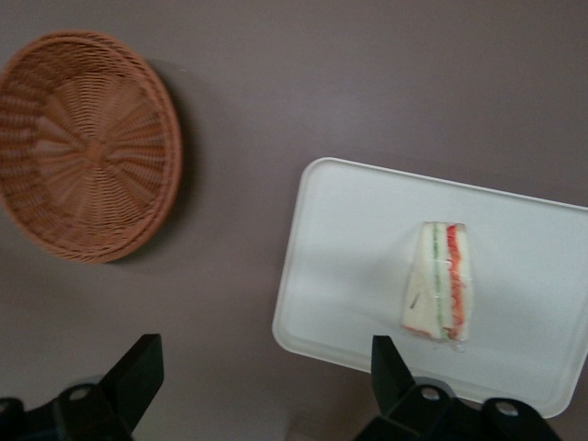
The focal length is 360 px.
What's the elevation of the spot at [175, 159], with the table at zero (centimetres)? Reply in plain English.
It's 6.1 cm up.
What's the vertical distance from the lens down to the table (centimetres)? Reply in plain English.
It's 46.1 cm up.
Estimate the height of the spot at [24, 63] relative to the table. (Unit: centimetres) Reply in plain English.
Its height is 5.2 cm.
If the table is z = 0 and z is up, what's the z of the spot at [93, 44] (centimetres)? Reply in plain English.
It's 5.6 cm up.
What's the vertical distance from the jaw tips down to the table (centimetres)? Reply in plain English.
The drop is 31.0 cm.
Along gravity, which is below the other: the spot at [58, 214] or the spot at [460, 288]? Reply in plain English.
It's the spot at [58, 214].
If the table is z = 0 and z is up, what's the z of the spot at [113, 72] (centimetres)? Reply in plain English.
Its height is 1.6 cm.
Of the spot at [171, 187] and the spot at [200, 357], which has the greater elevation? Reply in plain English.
The spot at [171, 187] is higher.
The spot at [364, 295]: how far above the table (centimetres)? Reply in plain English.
Its height is 0.0 cm.
